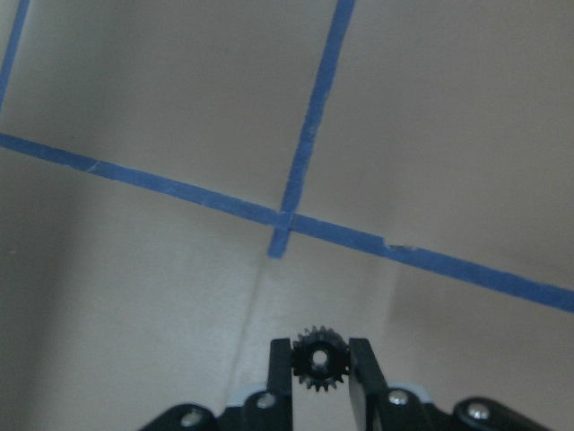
From the lens, the spot at pixel (302,414) is about 107 millimetres away.
The z-distance from the camera to the spot at pixel (10,164) is 301 millimetres.
Comparing the spot at pixel (560,138) with the spot at pixel (92,306), the nearer to the camera is the spot at pixel (560,138).
The range from the camera to the spot at pixel (327,224) is 225 millimetres.
From where the picture was taken, the spot at pixel (279,47) is about 242 millimetres away.
The estimated depth of the spot at pixel (154,283) from the camera is 256 millimetres.
